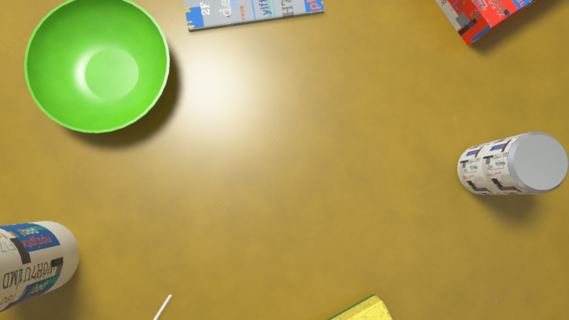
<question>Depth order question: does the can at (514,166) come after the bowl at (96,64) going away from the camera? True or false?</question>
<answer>false</answer>
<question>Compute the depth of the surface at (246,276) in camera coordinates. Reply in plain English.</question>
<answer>The distance between the lens and the surface at (246,276) is 51.5 centimeters.</answer>
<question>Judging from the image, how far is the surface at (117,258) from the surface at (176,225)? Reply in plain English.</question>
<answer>The real-world distance between the surface at (117,258) and the surface at (176,225) is approximately 8.5 centimeters.</answer>
